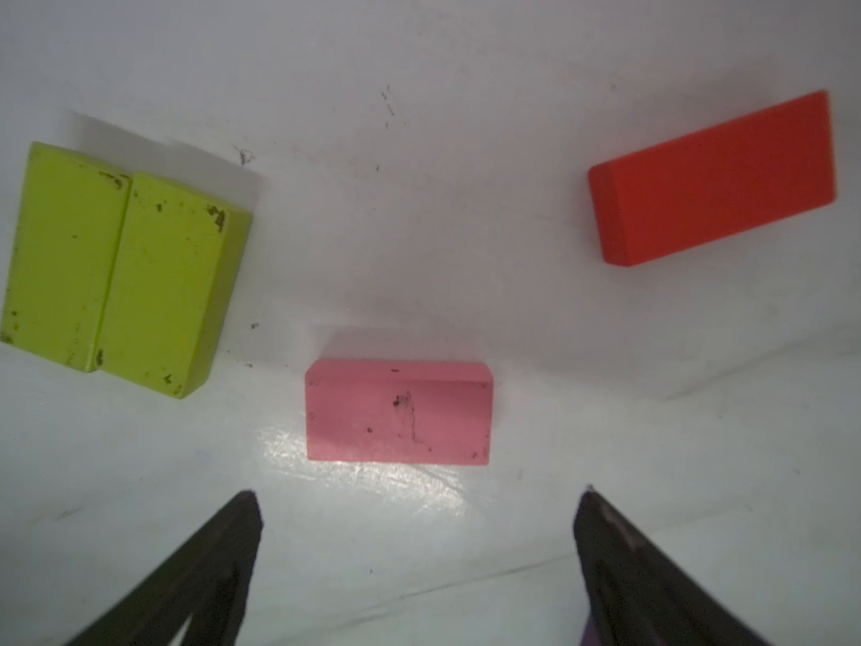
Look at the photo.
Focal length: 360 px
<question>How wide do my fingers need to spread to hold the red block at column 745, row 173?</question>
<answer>Just about 2.9 cm.</answer>
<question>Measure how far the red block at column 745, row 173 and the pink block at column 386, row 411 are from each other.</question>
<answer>I get 12.3 cm.</answer>
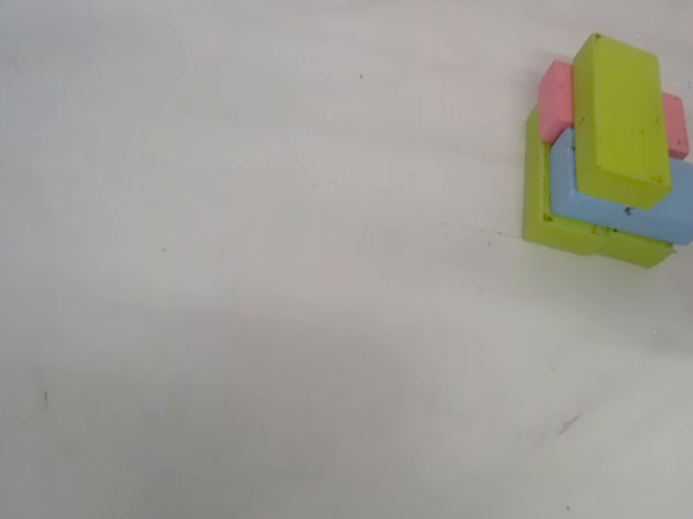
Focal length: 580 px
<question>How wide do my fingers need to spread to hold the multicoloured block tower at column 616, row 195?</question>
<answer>Just about 6.5 cm.</answer>
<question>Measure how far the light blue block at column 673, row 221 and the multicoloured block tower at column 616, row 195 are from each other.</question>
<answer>I get 3.0 cm.</answer>
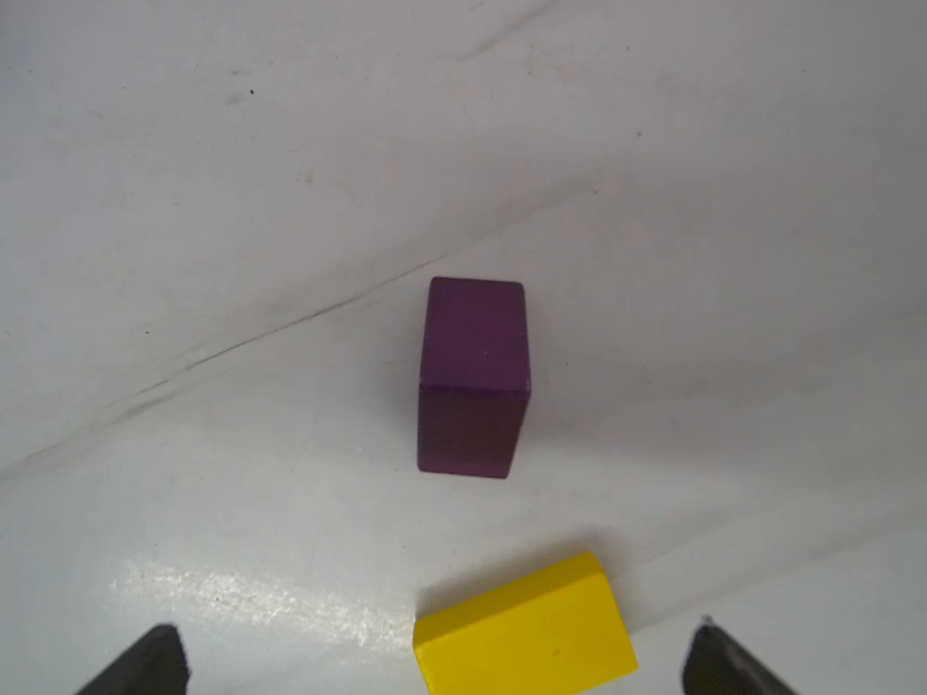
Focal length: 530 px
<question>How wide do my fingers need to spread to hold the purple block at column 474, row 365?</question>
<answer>Just about 2.9 cm.</answer>
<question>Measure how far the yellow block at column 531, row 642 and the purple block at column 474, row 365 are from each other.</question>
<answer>I get 7.9 cm.</answer>
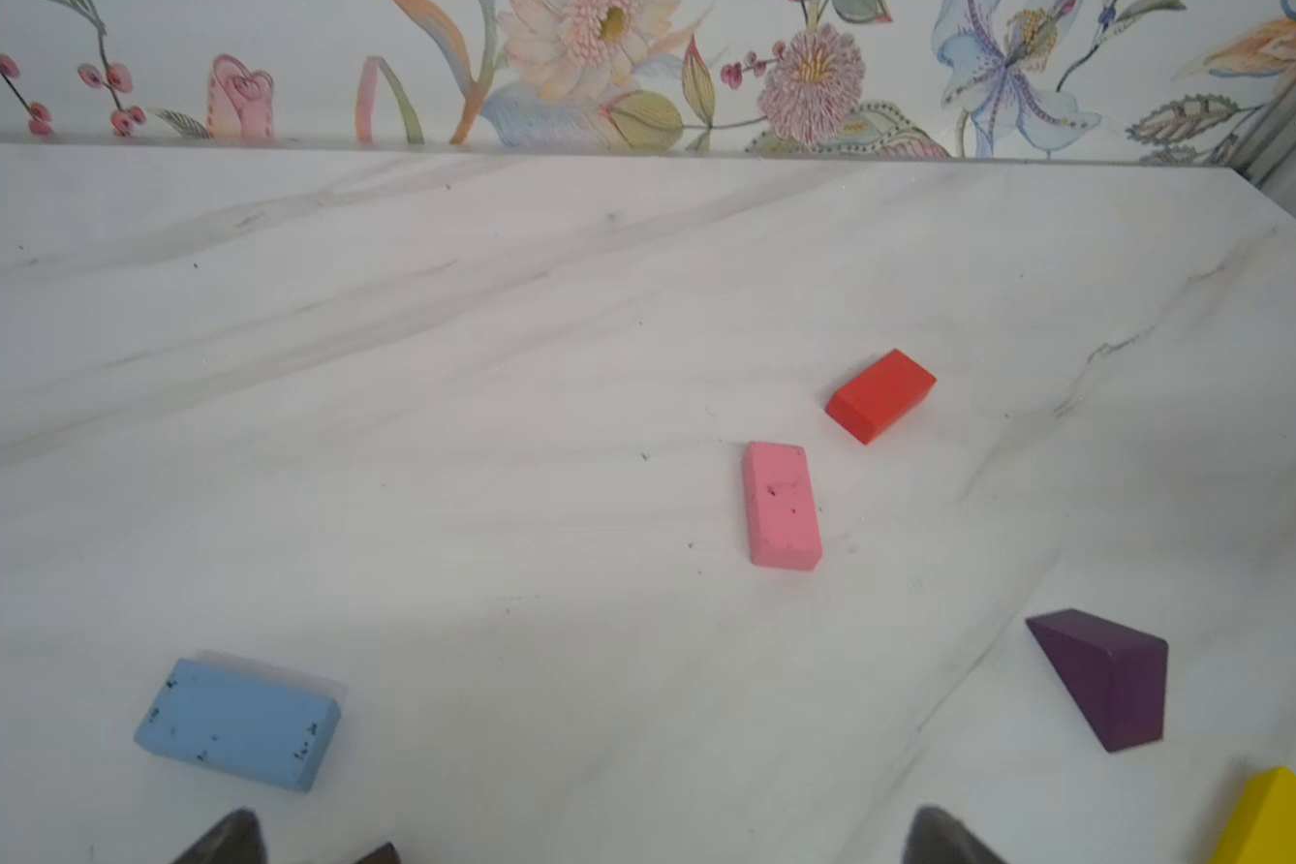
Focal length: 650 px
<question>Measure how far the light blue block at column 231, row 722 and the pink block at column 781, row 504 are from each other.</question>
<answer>I get 24.1 cm.</answer>
